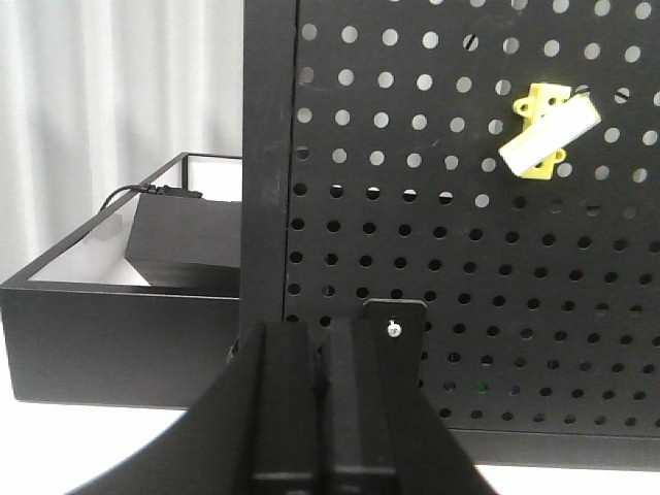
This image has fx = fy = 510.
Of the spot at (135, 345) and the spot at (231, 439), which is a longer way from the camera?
The spot at (135, 345) is the farther one.

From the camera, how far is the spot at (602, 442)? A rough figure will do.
Depth: 262 mm.

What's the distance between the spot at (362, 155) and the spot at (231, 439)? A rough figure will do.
About 163 mm, straight-line.

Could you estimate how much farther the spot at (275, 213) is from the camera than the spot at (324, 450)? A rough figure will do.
148 mm, approximately.

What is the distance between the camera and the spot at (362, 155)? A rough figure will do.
Roughly 216 mm from the viewpoint.

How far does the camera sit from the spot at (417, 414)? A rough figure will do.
Roughly 79 mm.

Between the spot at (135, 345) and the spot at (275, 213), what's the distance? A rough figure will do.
About 122 mm apart.

